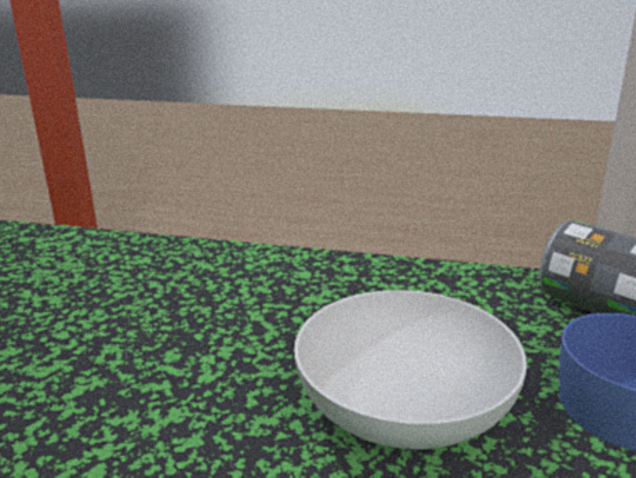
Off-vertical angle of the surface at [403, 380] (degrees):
90
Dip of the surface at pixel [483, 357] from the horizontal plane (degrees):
48
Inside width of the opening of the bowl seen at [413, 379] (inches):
5.9
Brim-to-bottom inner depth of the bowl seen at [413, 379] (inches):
1.8
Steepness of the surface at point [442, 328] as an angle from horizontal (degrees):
54
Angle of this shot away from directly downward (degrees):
66
